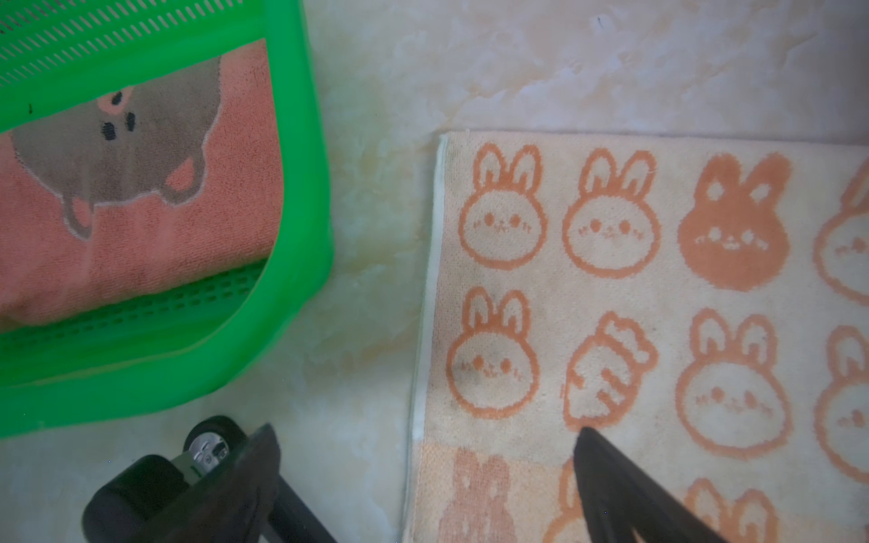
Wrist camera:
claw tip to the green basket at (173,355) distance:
0.085m
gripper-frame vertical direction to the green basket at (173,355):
up
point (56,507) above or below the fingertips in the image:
below
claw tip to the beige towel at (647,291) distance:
0.149m
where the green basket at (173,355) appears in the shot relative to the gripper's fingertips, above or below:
above
